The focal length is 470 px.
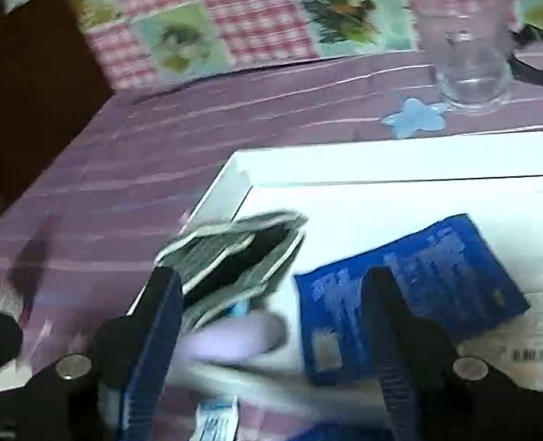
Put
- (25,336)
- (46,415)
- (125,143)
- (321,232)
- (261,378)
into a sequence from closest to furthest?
1. (46,415)
2. (261,378)
3. (321,232)
4. (25,336)
5. (125,143)

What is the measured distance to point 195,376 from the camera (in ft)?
0.85

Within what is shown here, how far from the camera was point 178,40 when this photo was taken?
1.976 feet

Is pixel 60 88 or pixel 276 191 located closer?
pixel 276 191

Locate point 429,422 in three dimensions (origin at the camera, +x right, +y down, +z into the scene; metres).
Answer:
(0.027, 0.036, 0.074)

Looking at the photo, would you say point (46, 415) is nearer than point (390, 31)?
Yes

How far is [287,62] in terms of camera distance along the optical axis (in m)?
0.58

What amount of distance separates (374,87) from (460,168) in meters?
0.19

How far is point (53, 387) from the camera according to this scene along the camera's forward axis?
7.6cm

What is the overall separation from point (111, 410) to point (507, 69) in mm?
398

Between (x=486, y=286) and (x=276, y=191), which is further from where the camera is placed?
(x=276, y=191)

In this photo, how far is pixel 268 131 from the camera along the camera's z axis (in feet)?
1.59

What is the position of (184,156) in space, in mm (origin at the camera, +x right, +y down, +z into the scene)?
(-97, -71, 515)

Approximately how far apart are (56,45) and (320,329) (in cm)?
70.2

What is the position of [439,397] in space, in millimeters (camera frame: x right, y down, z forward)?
(30, 33, 77)

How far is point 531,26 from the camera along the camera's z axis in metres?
0.41

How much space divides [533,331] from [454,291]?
2.12 inches

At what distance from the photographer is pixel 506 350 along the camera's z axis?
21.3 centimetres

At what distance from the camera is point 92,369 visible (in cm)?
8.2

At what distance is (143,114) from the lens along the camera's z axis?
656mm

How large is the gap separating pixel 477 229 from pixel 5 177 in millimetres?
1247

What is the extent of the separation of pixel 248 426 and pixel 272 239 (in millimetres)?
121

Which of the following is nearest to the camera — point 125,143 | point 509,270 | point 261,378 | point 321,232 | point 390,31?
point 261,378
